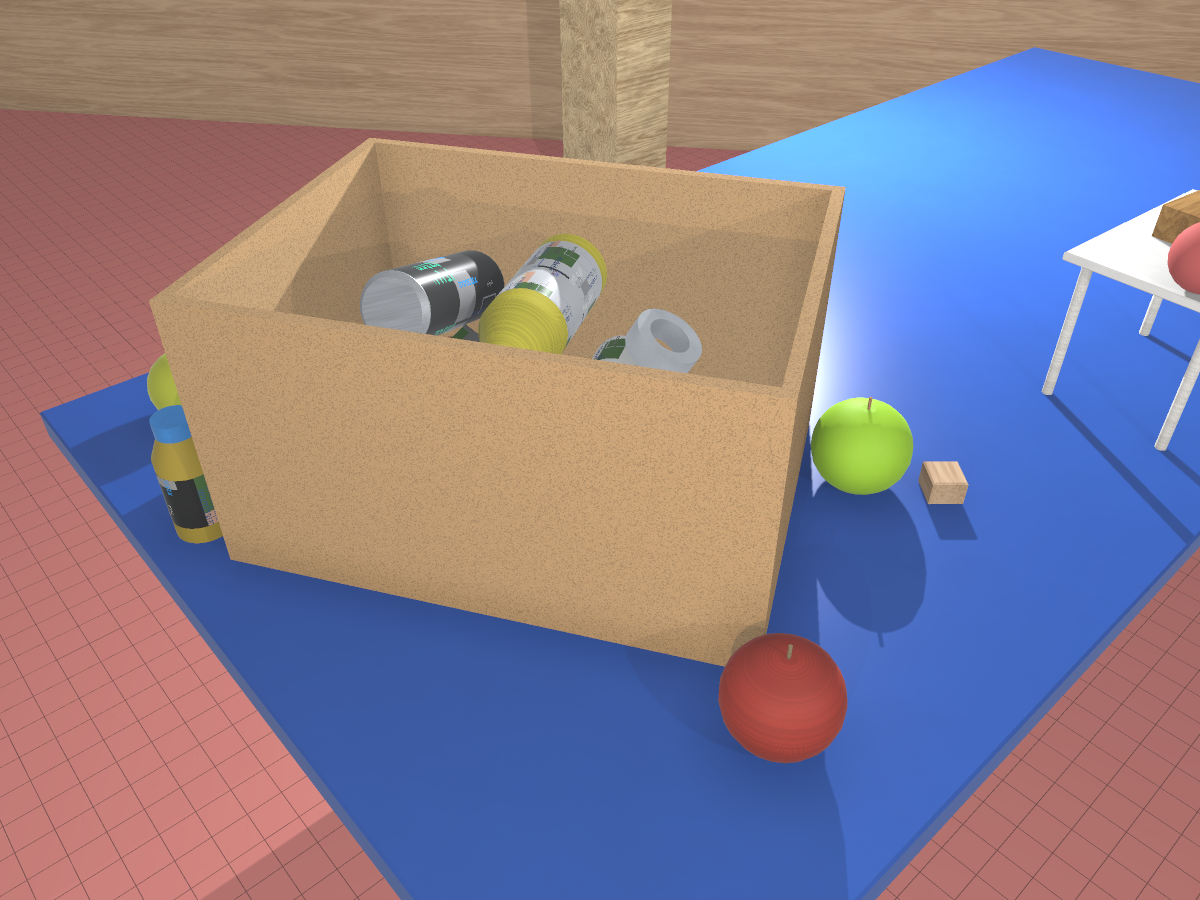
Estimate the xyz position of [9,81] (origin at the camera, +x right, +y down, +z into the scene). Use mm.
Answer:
(-2381, -1486, 3953)

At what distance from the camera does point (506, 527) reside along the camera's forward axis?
2.091 ft

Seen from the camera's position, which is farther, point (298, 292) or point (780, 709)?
point (298, 292)

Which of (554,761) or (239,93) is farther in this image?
(239,93)

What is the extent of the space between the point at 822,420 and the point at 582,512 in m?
0.26

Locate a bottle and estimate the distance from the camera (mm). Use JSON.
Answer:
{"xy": [546, 297], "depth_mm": 695}

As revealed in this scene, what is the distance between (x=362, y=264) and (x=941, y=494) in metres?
0.52

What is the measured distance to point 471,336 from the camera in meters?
0.74

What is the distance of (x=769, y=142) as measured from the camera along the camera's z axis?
11.801 feet

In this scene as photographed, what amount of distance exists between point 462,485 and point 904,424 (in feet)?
1.18

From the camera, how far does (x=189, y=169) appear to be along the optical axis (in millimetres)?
3498

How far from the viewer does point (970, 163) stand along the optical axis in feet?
4.52

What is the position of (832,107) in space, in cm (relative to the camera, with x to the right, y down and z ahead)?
(82.7, -121.8, 348.6)

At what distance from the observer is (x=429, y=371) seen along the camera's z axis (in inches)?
22.77

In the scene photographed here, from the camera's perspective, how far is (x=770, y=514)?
569mm

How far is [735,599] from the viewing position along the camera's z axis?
617 millimetres

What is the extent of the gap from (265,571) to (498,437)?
0.25m

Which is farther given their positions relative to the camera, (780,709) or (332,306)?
(332,306)
